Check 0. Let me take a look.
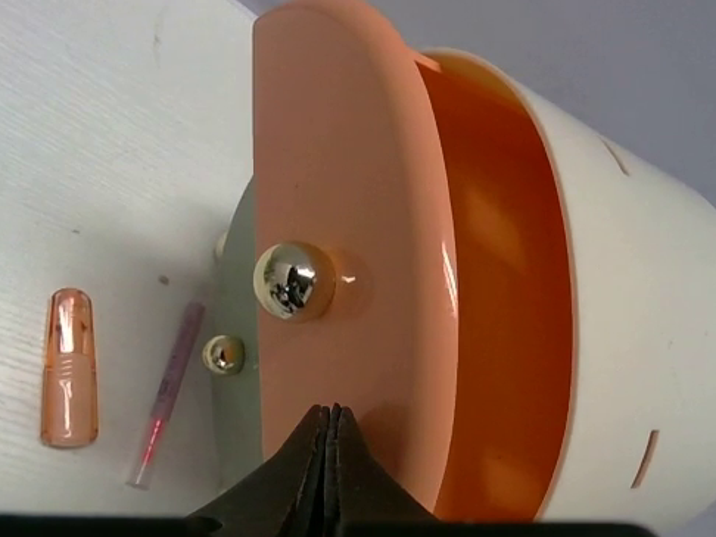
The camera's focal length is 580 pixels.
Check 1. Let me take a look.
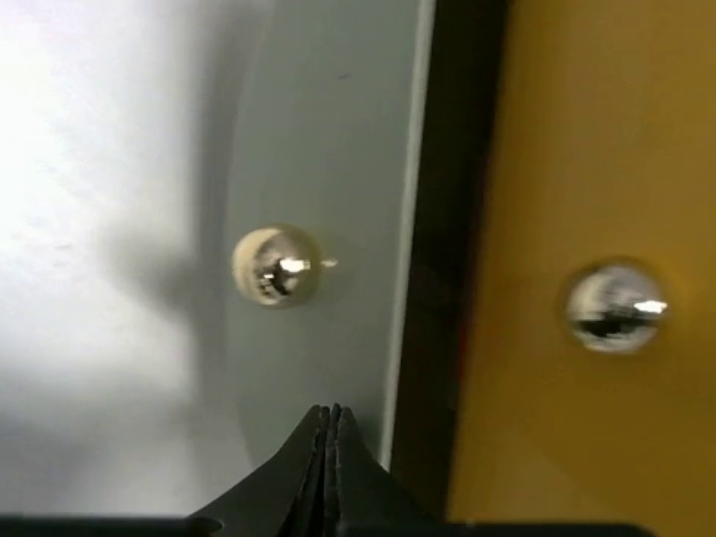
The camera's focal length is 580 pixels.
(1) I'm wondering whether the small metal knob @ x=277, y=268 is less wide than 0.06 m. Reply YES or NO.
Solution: YES
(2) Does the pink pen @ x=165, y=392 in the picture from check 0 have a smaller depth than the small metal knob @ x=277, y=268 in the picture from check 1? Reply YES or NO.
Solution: NO
